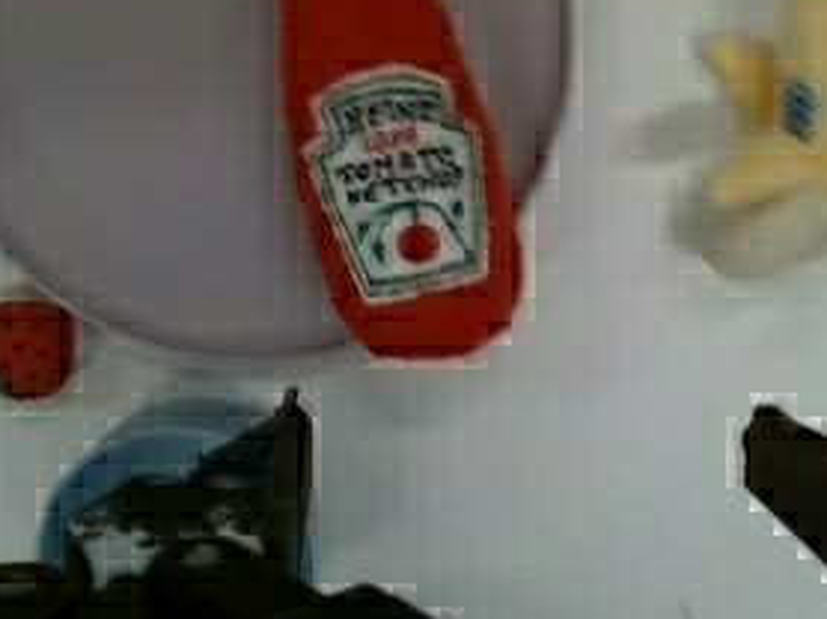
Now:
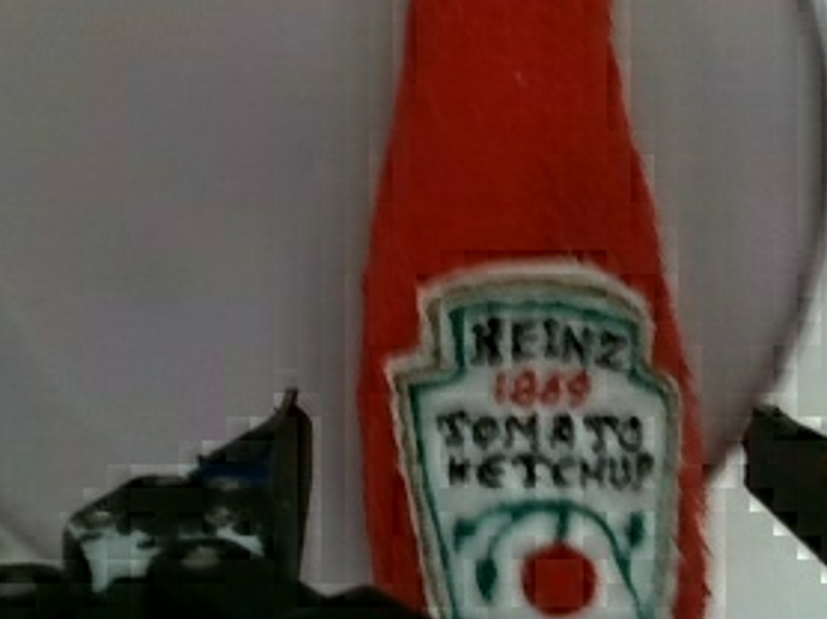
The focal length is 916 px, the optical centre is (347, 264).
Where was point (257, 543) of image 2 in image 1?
on the gripper
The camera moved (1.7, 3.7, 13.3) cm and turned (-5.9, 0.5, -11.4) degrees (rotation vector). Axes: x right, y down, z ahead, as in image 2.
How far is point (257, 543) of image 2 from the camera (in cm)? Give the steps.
Same point in image 1: it moves with the camera, so can't triangulate
Depth ≈ 10.8 cm
